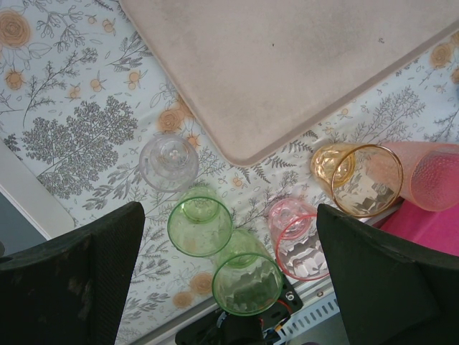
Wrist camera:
> A puck slides from the magenta cloth at (434, 230) horizontally toward the left border of the image. Will it go over the image's central vertical line?
yes
> If the camera had to face away from the magenta cloth at (434, 230), which way would it rotate, left or right?
left
